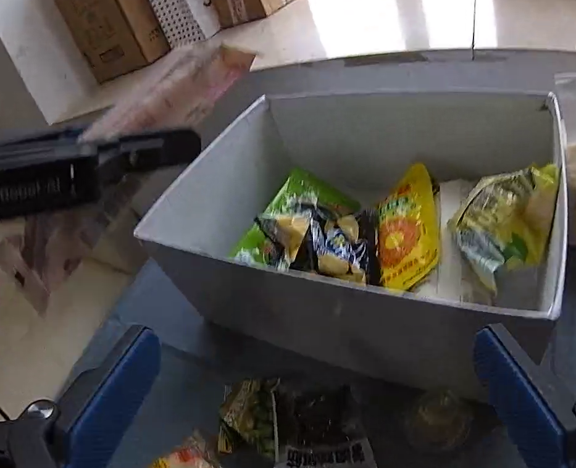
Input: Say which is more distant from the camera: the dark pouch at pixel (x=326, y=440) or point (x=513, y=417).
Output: dark pouch at pixel (x=326, y=440)
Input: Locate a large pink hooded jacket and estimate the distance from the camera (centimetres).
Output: not in the image
